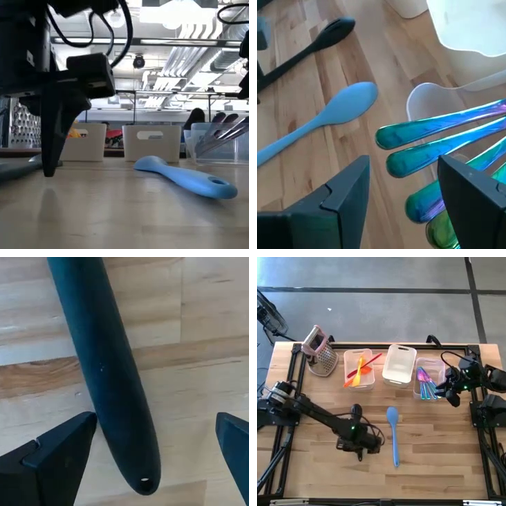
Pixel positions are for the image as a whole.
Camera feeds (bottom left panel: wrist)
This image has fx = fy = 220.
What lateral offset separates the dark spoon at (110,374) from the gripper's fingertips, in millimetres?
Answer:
Looks like 19 millimetres to the left.
